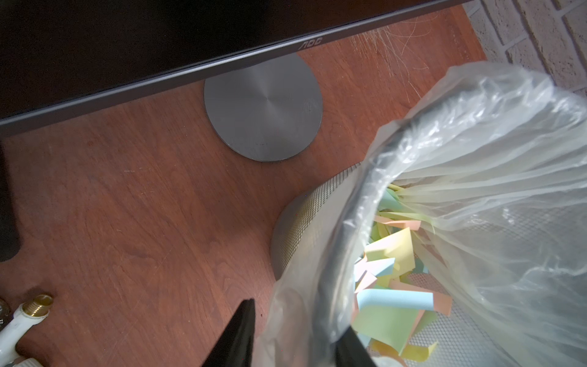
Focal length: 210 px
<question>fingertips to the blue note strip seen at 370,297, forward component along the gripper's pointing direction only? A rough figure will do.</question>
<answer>About 0.06 m.</answer>
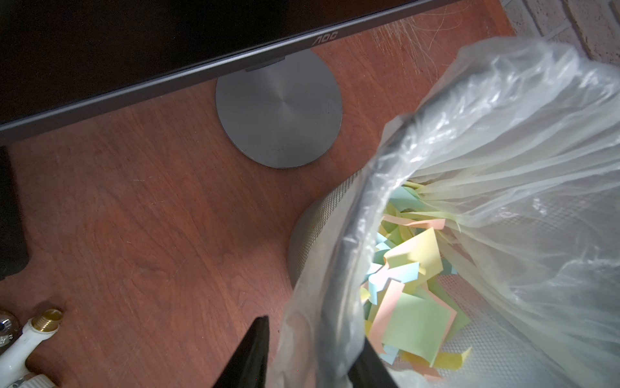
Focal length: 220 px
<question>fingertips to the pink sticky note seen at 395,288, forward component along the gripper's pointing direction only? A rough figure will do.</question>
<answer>About 0.09 m.</answer>
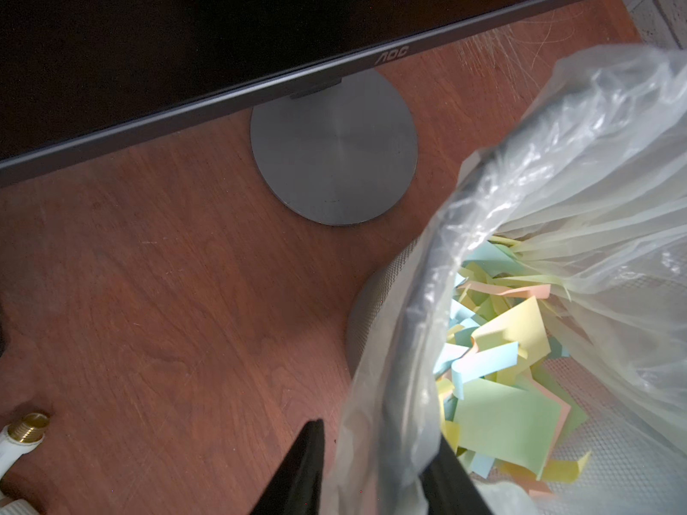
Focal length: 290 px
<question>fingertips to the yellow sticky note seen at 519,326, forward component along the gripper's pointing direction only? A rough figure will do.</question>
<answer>About 0.12 m.</answer>
